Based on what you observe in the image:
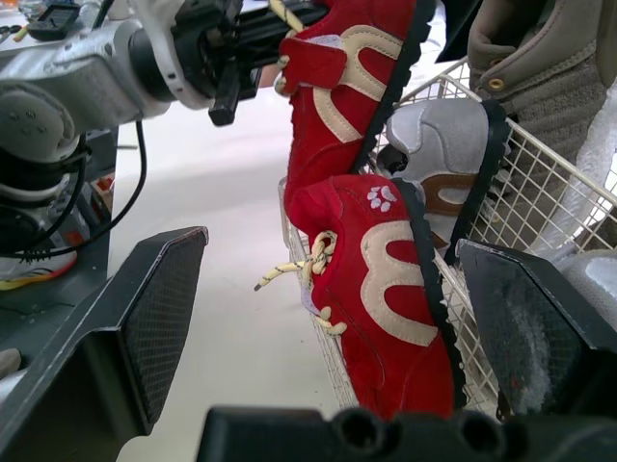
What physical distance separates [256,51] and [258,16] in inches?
0.70

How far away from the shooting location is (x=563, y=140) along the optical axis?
222 mm

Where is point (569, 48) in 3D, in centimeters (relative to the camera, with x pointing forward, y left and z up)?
(18.7, -13.2, 9.2)

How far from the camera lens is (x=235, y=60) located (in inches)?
8.48

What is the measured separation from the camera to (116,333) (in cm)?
5.9

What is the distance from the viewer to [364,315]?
0.183 metres

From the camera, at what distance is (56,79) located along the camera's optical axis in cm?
21.2

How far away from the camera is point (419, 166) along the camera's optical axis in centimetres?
20.9

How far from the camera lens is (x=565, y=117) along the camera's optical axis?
0.701 feet

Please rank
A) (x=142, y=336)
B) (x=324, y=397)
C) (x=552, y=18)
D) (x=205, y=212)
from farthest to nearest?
(x=205, y=212)
(x=324, y=397)
(x=552, y=18)
(x=142, y=336)

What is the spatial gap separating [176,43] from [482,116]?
170 mm

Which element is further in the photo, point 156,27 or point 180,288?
point 156,27

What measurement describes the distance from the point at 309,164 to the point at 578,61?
0.490 feet

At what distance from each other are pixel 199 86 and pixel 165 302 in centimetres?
17.6

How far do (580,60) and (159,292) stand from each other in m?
0.231

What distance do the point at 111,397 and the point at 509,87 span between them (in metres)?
0.235

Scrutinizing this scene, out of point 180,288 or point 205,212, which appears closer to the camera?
point 180,288

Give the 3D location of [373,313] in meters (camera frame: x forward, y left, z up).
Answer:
(0.183, -0.032, -0.039)

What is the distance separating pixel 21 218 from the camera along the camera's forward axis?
270 mm

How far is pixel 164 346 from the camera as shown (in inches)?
2.91

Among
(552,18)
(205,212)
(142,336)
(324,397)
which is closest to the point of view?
(142,336)

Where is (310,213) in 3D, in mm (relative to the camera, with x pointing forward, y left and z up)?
(203, -2, 10)

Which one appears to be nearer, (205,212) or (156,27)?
(156,27)
